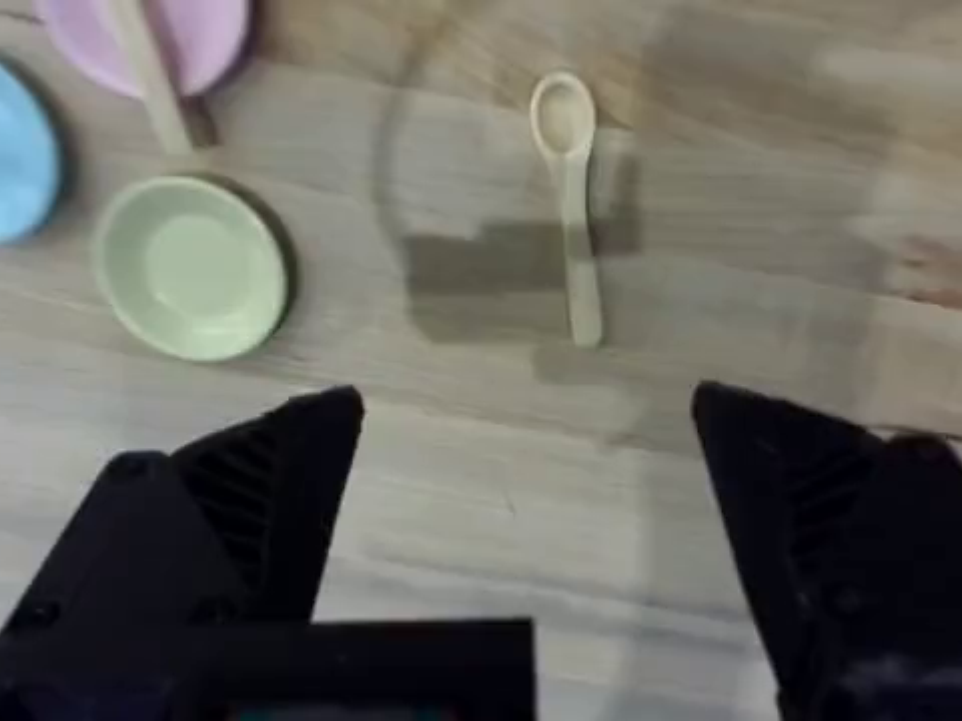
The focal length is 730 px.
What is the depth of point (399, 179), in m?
0.295
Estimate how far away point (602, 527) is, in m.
0.353
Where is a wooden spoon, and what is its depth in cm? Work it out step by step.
Location: (570, 191)
Edge pixels: (561, 70), (571, 339)
Size in the image = √((571 - 561)² + (339 - 70)²) = 269 px
True size ≈ 10.8 cm
Distance from the camera = focal length · true size / size in the image = 730 · 10.8 / 269 = 29.3 cm
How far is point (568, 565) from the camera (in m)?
0.363
